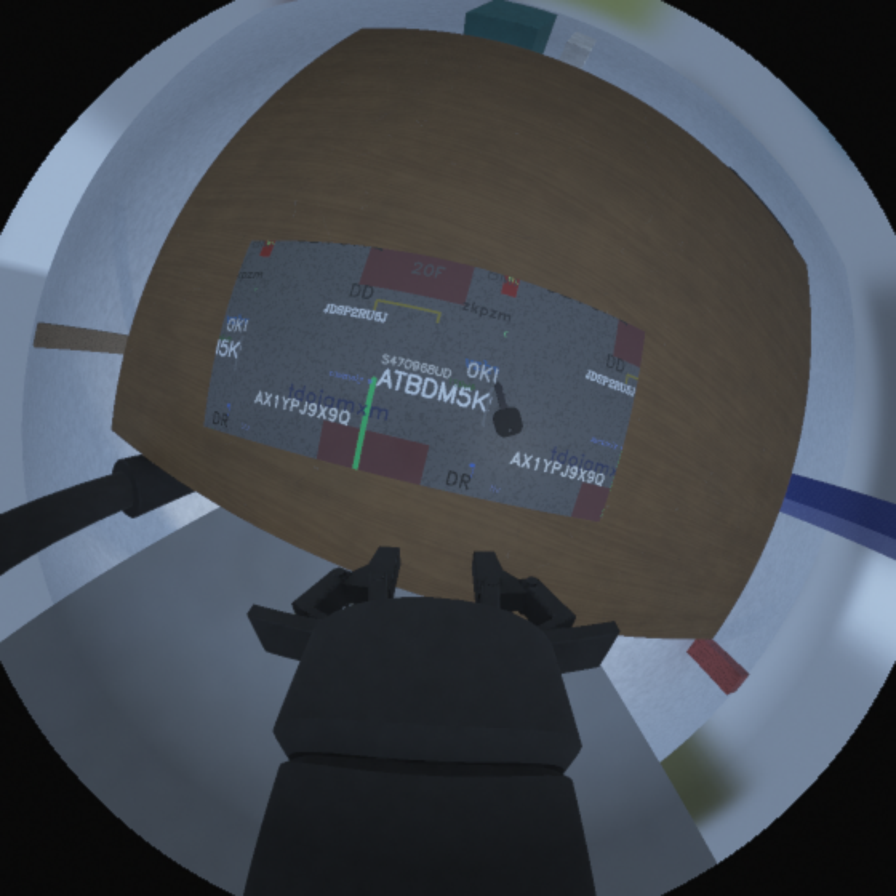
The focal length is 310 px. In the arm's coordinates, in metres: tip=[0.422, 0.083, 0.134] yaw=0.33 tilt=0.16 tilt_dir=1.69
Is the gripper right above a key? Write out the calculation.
Key: pixel (506, 416)
Where the gripper would land: (435, 472)
Error right in the image ≈ 0.066 m
Error up in the image ≈ 0.058 m
Image right, in the arm's axes = (cos(yaw), sin(yaw)) = (cos(0.33), sin(0.33)) = (0.946, 0.324)
Image up, in the arm's axes = (-sin(yaw), cos(yaw)) = (-0.324, 0.946)
Move = error right × image right + error up × image up = 0.066 × (0.946, 0.324) + 0.058 × (-0.324, 0.946) = (0.044, 0.076) m
New position = tip + move = (0.422, 0.083) + (0.044, 0.076) = (0.466, 0.159) m
Distance to move = √(0.044² + 0.076²) = 0.088 m
Lined up (within 0.02 m)? 0.088 ≥ 0.02, so no
